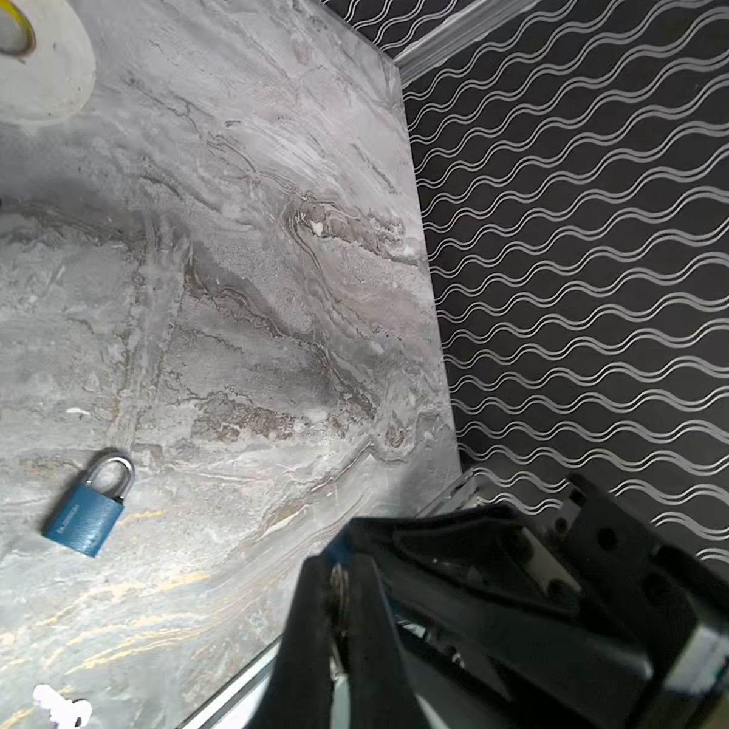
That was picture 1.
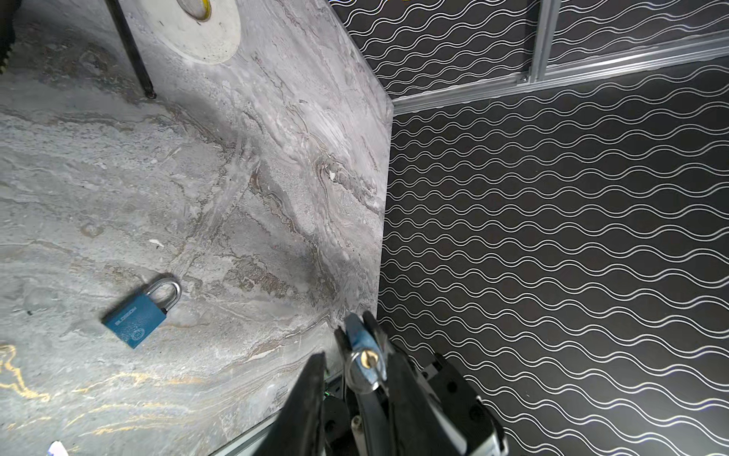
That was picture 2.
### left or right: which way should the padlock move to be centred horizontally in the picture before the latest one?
right

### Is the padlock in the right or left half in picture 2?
left

